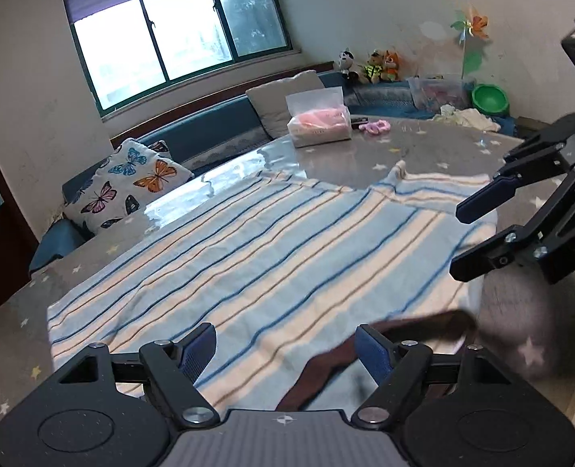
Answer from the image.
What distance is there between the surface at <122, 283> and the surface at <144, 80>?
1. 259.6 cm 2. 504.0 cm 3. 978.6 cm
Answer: 1. 259.6 cm
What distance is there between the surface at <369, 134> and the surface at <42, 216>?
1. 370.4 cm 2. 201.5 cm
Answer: 2. 201.5 cm
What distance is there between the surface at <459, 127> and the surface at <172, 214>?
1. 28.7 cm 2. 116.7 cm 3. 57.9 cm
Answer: 3. 57.9 cm
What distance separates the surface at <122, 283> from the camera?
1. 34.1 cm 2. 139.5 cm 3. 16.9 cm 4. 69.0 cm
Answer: 1. 34.1 cm
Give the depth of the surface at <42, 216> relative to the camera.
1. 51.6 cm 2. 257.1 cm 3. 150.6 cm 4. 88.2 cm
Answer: 3. 150.6 cm
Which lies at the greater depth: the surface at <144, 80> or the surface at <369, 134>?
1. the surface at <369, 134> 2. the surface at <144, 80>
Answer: 2. the surface at <144, 80>
